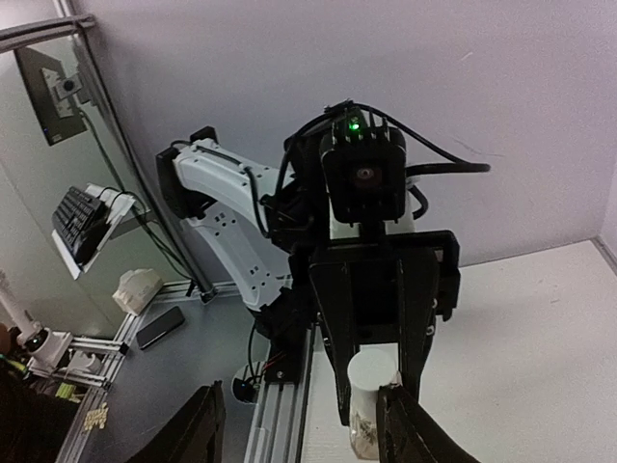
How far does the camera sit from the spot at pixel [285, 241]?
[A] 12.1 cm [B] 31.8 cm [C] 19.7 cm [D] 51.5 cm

[B] 31.8 cm

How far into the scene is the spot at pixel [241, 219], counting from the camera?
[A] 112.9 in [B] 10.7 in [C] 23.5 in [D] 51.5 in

[C] 23.5 in

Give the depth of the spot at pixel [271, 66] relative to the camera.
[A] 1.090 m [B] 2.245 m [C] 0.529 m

[C] 0.529 m

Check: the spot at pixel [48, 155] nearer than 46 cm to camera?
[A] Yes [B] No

[B] No

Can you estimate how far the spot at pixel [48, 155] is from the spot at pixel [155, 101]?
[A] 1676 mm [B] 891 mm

[B] 891 mm

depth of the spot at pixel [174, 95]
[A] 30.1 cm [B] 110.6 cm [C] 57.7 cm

[C] 57.7 cm

